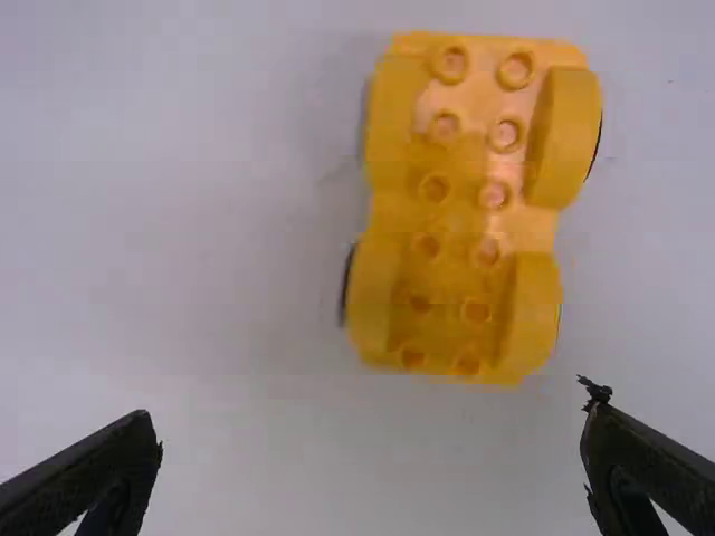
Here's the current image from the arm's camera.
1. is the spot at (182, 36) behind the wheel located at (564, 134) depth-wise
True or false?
True.
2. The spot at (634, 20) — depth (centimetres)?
About 12.6 cm.
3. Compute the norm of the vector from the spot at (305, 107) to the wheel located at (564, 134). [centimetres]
About 8.1 cm.
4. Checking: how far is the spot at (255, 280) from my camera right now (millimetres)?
About 159 mm.
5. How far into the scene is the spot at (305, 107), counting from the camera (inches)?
About 5.7 in.
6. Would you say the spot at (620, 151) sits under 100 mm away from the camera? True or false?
False.
